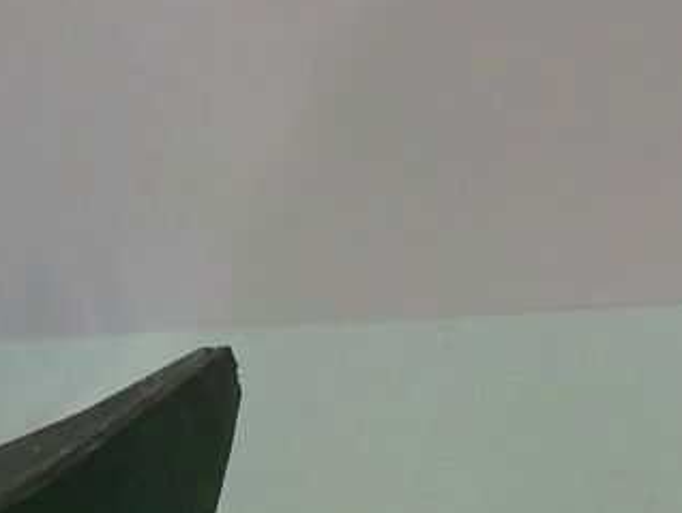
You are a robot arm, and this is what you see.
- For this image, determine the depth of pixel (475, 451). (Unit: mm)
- I'd say 633 millimetres.
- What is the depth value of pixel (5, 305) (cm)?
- Roughly 97.8 centimetres.
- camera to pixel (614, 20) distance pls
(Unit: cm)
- Around 65.0 centimetres.
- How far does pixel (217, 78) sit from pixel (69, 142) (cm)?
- Approximately 17.3 centimetres.
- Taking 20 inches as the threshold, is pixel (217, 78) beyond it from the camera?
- yes
